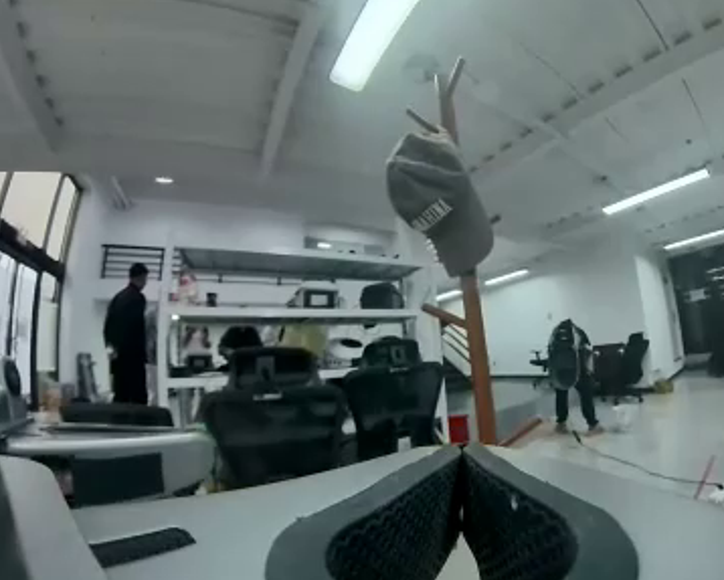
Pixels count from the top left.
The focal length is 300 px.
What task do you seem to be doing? Possibly handling a cap at a stand
Guess how far the cap at x=437, y=207 is from the lens. In m, please. Round it. Digits only. 0.5
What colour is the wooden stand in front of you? It is reddish-brown.
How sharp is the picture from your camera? It is rather soft and slightly blurry, with little fine detail.
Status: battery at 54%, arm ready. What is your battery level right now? 54%
